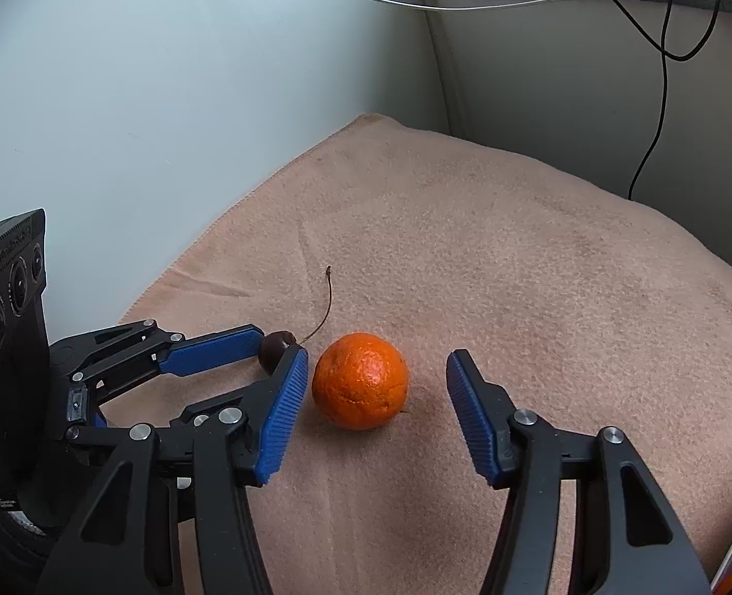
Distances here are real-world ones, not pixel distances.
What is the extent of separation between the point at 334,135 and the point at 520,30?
225mm

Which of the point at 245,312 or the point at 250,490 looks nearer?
the point at 250,490

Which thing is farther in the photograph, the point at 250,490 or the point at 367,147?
the point at 367,147

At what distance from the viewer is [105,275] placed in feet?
0.616

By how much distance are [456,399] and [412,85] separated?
350 mm

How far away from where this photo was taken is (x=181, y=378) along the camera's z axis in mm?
175

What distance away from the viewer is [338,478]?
123 mm

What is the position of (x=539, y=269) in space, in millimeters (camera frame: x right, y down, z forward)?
(89, -13, 145)

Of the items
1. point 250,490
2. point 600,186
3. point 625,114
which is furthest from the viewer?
point 600,186

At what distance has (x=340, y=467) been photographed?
0.126 m

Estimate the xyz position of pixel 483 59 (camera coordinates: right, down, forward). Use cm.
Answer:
(13.0, -26.2, 26.1)

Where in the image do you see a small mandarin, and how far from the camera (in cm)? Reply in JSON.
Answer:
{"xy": [360, 380], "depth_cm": 11.3}

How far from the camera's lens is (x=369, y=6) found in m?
0.214

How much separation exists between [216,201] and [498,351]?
23.4 centimetres

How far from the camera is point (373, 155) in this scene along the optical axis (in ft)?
0.791

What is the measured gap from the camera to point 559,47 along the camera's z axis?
0.605ft

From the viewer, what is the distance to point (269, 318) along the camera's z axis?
0.182m

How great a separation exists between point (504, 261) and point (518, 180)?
7.0 cm
